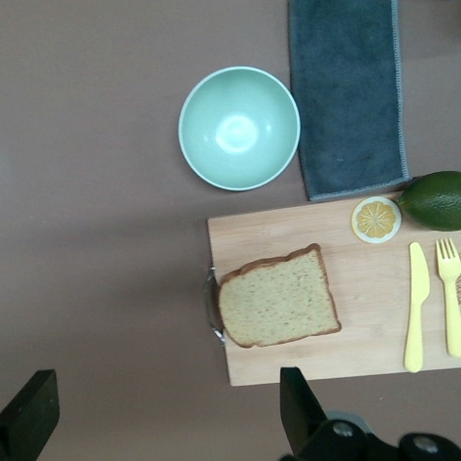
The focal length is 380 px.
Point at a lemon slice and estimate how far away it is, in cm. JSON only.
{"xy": [375, 219], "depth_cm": 45.8}
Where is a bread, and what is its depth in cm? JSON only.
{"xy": [275, 302], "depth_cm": 47.7}
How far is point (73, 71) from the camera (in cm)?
47.1
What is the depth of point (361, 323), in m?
0.488
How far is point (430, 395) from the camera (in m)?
0.503
